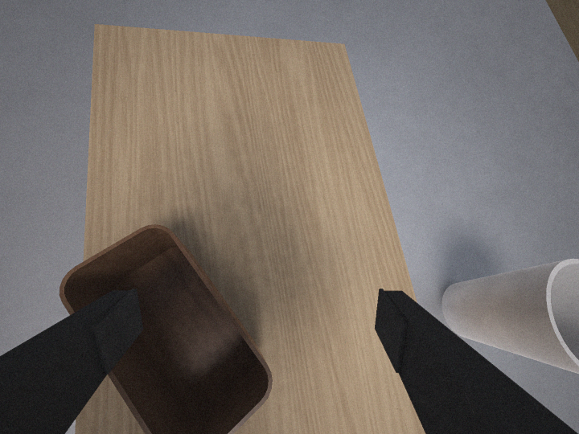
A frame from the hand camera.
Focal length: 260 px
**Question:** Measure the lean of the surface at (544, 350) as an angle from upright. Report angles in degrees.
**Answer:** 7 degrees

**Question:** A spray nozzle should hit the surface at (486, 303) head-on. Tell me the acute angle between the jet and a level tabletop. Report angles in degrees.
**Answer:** 7 degrees

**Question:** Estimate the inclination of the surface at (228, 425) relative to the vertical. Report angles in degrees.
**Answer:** 0 degrees

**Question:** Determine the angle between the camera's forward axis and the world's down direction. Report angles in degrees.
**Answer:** 21 degrees

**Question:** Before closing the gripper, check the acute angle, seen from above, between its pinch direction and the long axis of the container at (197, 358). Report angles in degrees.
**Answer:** 51 degrees

